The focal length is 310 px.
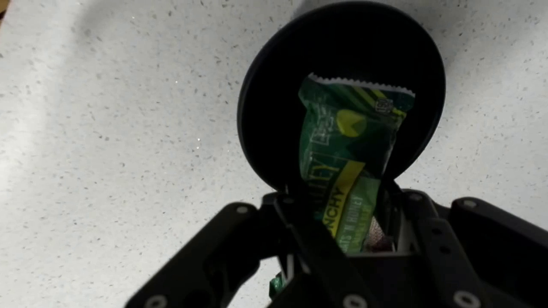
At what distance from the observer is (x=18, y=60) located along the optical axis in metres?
0.193

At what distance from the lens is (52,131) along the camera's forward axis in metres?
0.218

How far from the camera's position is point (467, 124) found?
0.902 ft

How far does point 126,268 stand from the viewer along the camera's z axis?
29.4 centimetres

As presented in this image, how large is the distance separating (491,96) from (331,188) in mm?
205

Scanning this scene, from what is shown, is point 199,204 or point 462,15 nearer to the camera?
point 462,15

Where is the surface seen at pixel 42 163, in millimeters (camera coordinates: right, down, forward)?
(-172, 10, 229)

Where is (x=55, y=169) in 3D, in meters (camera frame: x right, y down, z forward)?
(-0.165, 0.014, 0.233)

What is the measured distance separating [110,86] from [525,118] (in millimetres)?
344

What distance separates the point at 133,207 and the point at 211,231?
185 mm

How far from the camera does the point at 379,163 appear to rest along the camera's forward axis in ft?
0.476

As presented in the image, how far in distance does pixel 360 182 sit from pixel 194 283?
0.090 metres

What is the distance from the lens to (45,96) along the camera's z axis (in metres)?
0.206

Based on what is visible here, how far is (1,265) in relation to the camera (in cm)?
26.9

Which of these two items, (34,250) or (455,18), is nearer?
(455,18)

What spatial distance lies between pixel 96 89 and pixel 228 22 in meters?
0.100

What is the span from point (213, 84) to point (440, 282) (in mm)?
185

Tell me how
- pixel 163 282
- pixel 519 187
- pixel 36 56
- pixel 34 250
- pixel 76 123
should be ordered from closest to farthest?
pixel 163 282 < pixel 36 56 < pixel 76 123 < pixel 34 250 < pixel 519 187

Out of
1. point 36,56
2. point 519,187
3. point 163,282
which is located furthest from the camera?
point 519,187

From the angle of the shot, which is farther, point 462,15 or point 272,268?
point 272,268

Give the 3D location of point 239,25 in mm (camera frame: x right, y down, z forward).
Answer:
(-24, -82, 204)

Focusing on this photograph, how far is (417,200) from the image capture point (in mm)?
123

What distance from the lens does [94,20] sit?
189 mm
